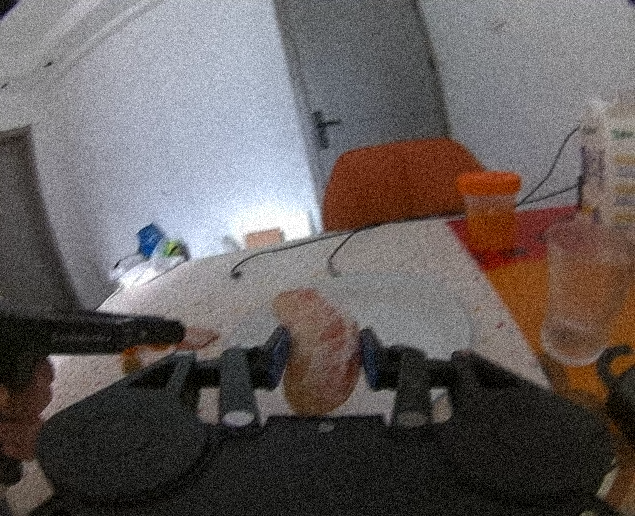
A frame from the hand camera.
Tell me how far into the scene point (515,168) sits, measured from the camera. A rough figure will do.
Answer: 1.0 meters.
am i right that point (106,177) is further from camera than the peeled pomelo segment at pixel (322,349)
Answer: Yes.
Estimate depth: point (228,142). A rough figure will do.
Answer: 1.7 meters.
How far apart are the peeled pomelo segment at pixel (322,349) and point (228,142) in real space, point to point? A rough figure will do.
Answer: 1.9 meters.
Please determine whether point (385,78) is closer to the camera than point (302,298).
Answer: No.
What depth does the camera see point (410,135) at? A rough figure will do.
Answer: 1.6 meters.
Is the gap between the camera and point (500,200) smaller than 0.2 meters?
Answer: No.
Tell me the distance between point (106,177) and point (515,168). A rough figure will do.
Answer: 2.6 meters.
